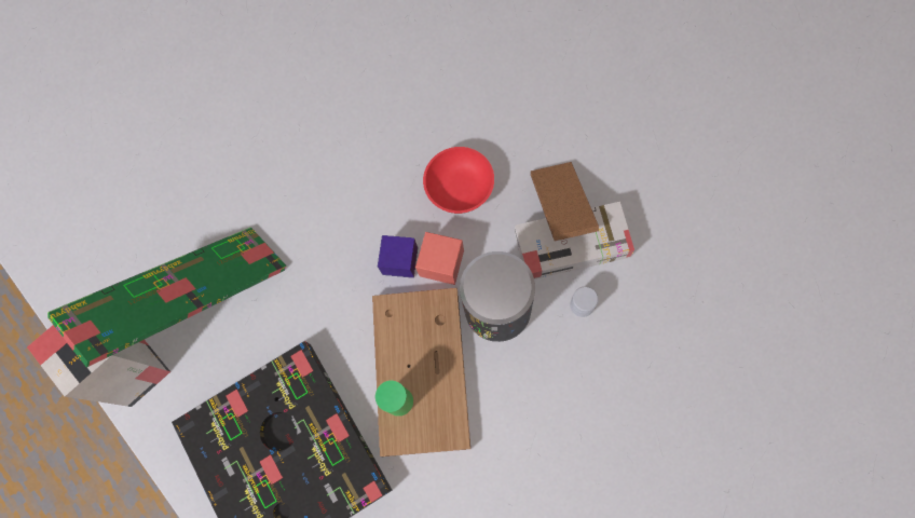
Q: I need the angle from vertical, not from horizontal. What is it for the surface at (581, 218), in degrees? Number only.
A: 65
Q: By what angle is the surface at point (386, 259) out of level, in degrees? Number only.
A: 0
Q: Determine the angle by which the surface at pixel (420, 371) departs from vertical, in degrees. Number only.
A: 90
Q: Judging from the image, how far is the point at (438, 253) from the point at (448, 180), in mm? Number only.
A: 107
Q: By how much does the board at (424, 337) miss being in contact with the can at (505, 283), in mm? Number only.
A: 6
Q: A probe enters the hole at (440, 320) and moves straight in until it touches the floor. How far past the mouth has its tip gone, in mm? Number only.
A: 5
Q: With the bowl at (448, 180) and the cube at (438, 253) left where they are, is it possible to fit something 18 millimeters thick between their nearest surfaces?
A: Yes
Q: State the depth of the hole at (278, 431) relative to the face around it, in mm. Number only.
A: 14
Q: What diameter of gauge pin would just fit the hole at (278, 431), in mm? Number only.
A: 40
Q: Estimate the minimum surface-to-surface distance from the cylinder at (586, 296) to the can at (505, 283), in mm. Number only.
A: 43
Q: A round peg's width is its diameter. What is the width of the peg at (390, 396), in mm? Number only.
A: 31
